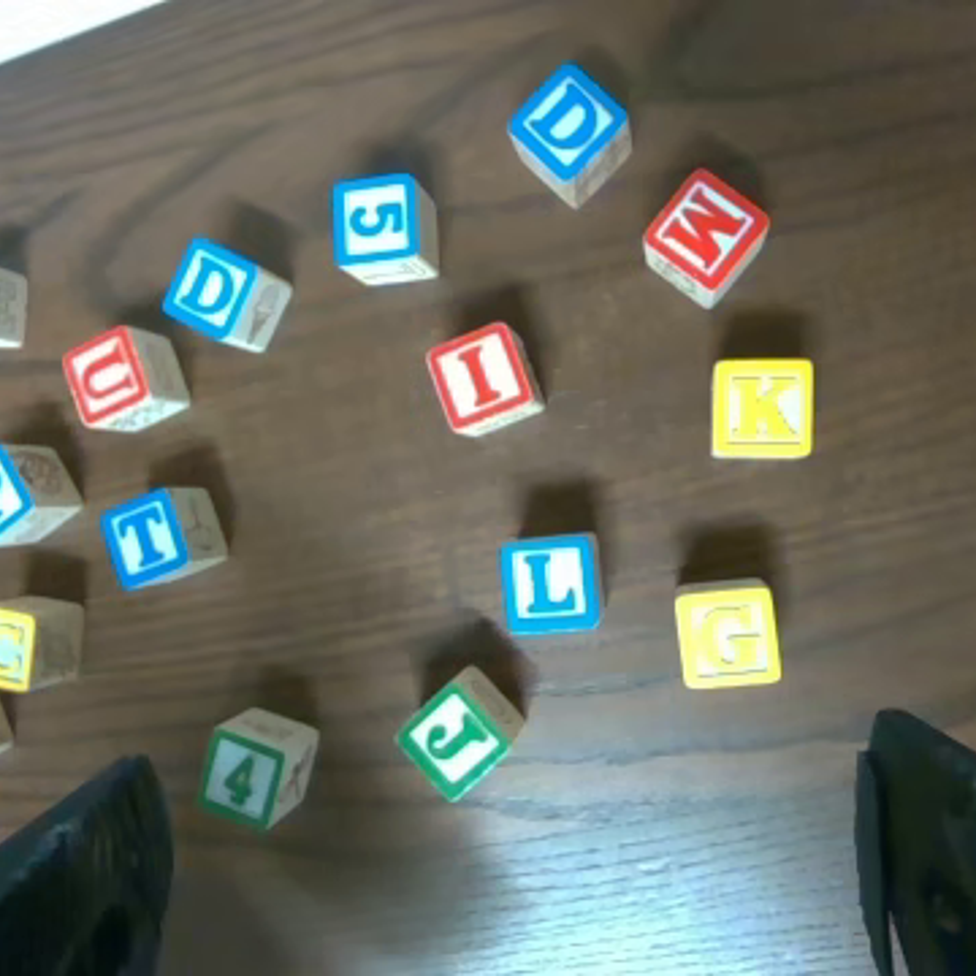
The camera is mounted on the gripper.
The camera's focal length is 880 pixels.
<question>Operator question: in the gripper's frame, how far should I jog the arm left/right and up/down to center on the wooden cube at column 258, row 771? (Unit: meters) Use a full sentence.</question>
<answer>Aligning the claw with the wooden cube at column 258, row 771 in the tool frame takes 0.082 meters left and 0.151 meters down.</answer>
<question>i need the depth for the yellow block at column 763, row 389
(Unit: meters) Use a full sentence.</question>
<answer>The estimated depth of the yellow block at column 763, row 389 from the camera is 0.276 meters.</answer>
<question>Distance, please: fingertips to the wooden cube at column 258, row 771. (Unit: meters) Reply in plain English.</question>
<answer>Straight-line range from the fingertips to the wooden cube at column 258, row 771: 0.241 meters.</answer>
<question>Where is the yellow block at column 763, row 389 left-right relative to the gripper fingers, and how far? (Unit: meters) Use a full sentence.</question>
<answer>For the fingers to line up with the yellow block at column 763, row 389, the hand should shift 0.085 meters right.</answer>
